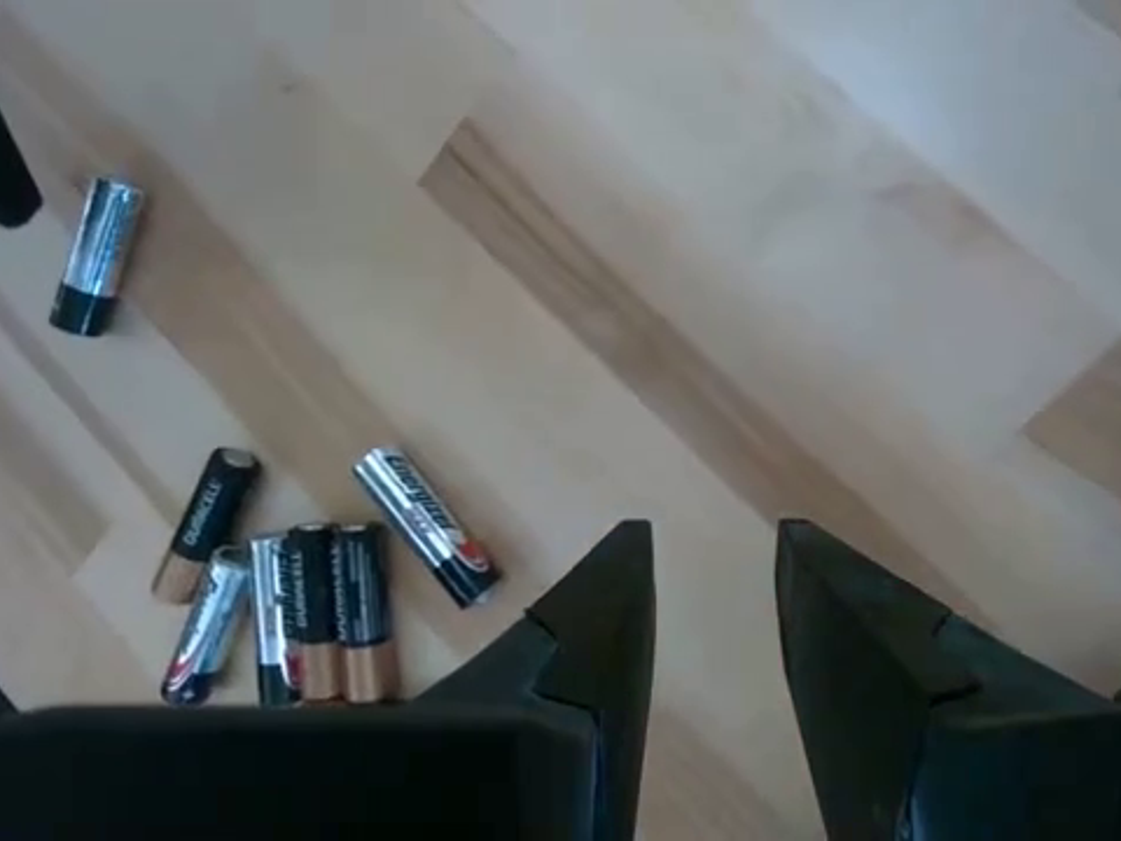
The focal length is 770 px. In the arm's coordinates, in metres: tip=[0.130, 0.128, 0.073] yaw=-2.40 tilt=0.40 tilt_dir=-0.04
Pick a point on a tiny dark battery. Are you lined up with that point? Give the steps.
Tiny dark battery: at (232, 470)
Going straight down, the gripper lands at: (778, 479)
Offset right in the picture ≈ -0.152 m
Offset up in the picture ≈ -0.002 m
Picture right, in the arm's axes = (cos(yaw), sin(yaw)) = (cos(-2.40), sin(-2.40)) = (-0.737, -0.675)
Picture up, in the arm's axes = (-sin(yaw), cos(yaw)) = (0.675, -0.737)
Move = offset right * picture right + offset up * picture up = -0.152 * (-0.737, -0.675) + (-0.002) * (0.675, -0.737) = (0.111, 0.104) m
Target = tip + move = (0.130, 0.128) + (0.111, 0.104) = (0.241, 0.232) m
Distance to move = sqrt(0.111^2 + 0.104^2) = 0.152 m
Lined up (within 0.02 m)? 0.152 >= 0.02, so no
